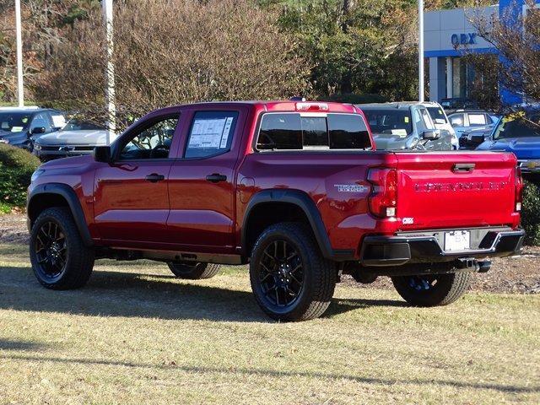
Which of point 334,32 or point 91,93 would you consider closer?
point 91,93

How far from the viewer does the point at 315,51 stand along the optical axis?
4709 cm

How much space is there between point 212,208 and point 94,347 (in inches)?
81.6

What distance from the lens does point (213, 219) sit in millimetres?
9891

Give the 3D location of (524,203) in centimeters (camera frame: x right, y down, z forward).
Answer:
(326, 2, 1421)

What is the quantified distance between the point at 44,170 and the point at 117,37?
728cm

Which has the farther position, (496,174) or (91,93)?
(91,93)

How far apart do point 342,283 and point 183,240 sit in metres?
2.50

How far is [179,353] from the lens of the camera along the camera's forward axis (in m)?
8.01

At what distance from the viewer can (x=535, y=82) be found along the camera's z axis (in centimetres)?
1326

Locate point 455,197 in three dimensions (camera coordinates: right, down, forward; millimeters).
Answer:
(1491, -44, 8938)

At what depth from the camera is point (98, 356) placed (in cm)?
795

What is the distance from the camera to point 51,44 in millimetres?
53031

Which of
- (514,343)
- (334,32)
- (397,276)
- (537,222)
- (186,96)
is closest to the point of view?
(514,343)

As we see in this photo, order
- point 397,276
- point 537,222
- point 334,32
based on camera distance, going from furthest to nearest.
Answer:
point 334,32 > point 537,222 > point 397,276

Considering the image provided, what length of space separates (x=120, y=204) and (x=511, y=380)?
16.1ft

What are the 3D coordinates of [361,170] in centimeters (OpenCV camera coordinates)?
(71, -25, 861)

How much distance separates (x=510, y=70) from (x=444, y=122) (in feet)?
36.2

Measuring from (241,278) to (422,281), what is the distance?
280 cm

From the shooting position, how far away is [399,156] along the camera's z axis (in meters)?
8.58

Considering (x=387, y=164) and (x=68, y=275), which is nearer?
(x=387, y=164)

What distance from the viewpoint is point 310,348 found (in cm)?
812

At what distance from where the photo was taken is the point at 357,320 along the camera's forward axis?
941cm
